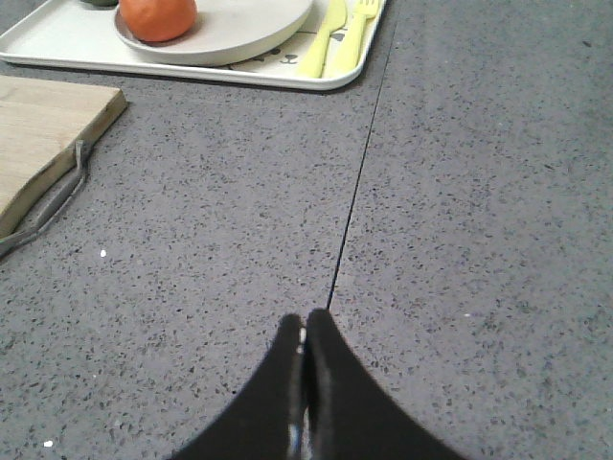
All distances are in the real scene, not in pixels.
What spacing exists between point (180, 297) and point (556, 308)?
208 millimetres

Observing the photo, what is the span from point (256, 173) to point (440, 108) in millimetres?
156

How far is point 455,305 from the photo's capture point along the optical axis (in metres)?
0.259

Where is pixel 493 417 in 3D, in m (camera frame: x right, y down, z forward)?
(0.088, 0.091, 0.219)

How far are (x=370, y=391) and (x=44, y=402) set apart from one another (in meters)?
0.228

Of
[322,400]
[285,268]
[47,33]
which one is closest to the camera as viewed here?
[322,400]

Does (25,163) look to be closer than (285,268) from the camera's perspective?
No

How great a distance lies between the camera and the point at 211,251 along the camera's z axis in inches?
11.74

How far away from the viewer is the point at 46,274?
0.976 feet

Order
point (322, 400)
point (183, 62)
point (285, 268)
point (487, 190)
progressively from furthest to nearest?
point (183, 62), point (487, 190), point (285, 268), point (322, 400)

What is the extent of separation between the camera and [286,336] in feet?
0.324

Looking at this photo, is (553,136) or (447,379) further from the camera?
(553,136)

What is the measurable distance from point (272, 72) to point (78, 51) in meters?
0.210

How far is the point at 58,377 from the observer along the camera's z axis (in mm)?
251

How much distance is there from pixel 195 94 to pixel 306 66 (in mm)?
101

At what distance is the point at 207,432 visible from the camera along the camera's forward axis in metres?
0.068

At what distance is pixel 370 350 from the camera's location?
24.6 cm

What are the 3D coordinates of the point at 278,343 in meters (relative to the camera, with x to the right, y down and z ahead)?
(-0.005, 0.025, 0.096)

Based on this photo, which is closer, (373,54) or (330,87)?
(330,87)

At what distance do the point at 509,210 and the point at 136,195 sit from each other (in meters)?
0.252

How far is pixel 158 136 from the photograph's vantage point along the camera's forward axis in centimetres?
38.1

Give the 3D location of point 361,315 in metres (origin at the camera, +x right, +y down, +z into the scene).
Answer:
(0.032, 0.053, 0.259)

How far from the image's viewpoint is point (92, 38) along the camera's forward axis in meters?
0.498
